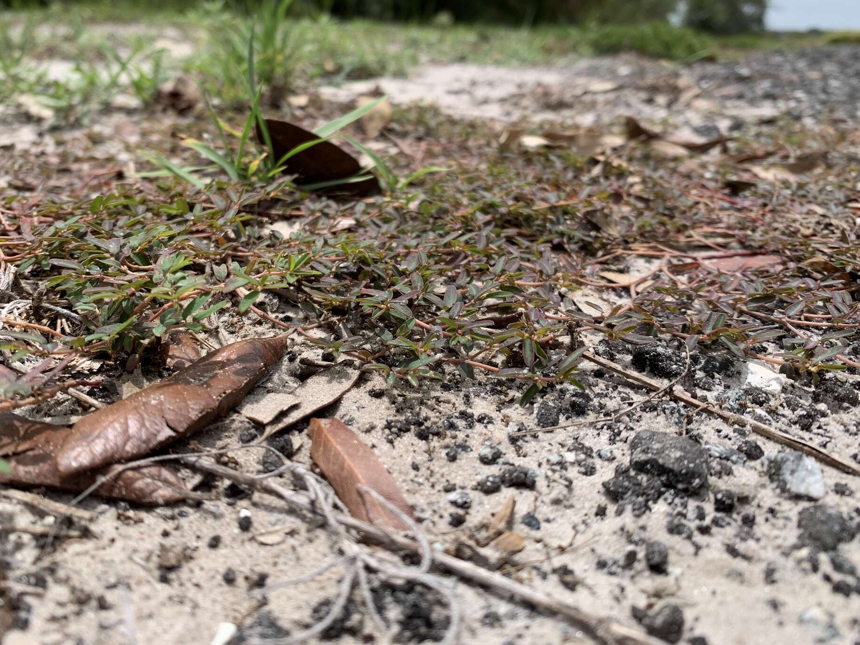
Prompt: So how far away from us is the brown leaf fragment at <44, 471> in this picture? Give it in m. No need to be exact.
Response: Maybe 0.29 m.

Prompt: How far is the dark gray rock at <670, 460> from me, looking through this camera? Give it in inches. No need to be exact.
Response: Depth: 12 in.

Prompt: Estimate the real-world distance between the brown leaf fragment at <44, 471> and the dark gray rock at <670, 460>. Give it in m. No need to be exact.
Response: Estimated: 0.19 m.

